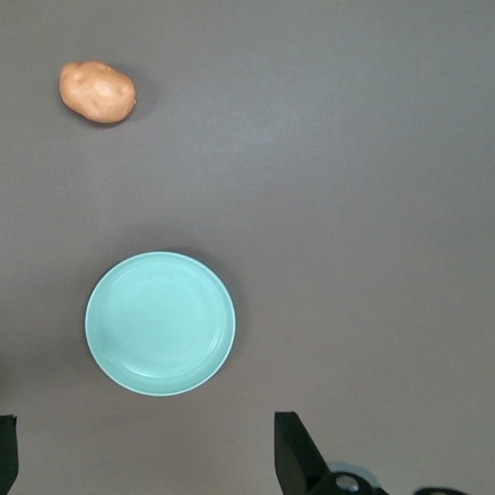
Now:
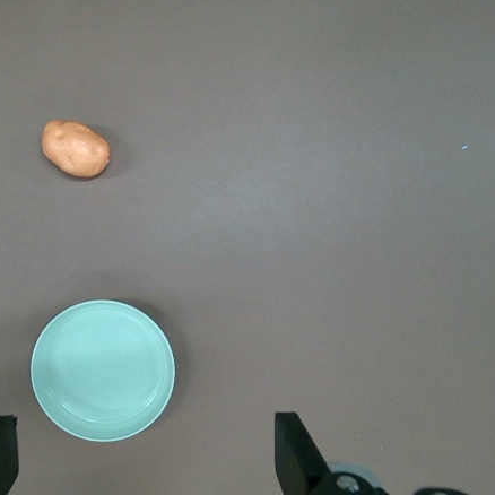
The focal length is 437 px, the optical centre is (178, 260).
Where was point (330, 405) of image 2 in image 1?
[396, 328]
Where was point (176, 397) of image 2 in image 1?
[239, 342]
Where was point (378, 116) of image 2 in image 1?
[425, 8]
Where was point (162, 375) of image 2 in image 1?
[221, 322]
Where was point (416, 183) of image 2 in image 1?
[473, 79]
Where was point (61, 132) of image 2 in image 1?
[81, 75]
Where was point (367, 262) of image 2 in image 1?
[424, 175]
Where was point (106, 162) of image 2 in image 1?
[133, 102]
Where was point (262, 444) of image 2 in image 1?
[330, 377]
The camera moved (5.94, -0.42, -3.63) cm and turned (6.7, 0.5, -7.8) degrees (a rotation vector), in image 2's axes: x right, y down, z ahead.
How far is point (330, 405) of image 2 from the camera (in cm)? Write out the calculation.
Same point in image 1: (396, 328)
Lens distortion: small
Corrected for the turn = (396, 328) rotated by (-6.7, -0.5, 7.8) degrees = (383, 411)
Parallax in x = 383 - 330 = 53 px
Pixels from centre = 383 - 178 = 205 px
Depth = (focal length * move right - pixels from centre * move ahead) / parallax = (437 * 5.94 - 205 * (-3.63)) / 53 = (2595.78 - (-744.15)) / 53 = 3339.93 / 53 = 63.0 cm
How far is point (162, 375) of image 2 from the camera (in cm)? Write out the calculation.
Same point in image 1: (221, 322)
Lens distortion: small
Corrected for the turn = (221, 322) rotated by (-6.7, -0.5, 7.8) degrees = (206, 380)
Parallax in x = 206 - 162 = 44 px
Pixels from centre = 206 - 178 = 28 px
Depth = (focal length * move right - pixels from centre * move ahead) / parallax = (437 * 5.94 - 28 * (-3.63)) / 44 = (2595.78 - (-101.64)) / 44 = 2697.42 / 44 = 61.3 cm
